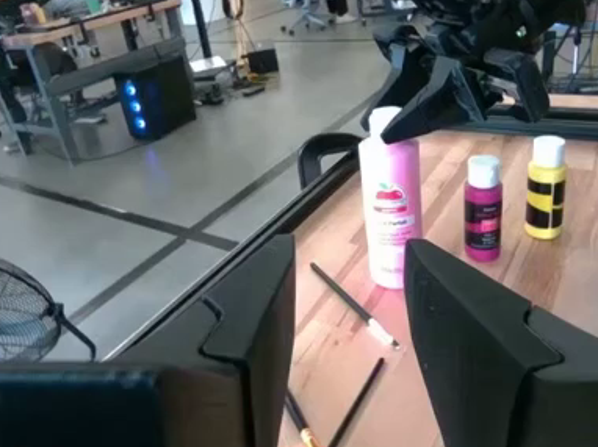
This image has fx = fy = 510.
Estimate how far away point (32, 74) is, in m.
3.308
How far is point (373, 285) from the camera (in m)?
0.471
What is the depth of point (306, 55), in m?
5.125
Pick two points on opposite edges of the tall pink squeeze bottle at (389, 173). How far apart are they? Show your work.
Real span ≈ 16.3 cm
Edges: (387, 106), (394, 288)
Span in the image = √((394 − 387)² + (288 − 106)²) = 182 px
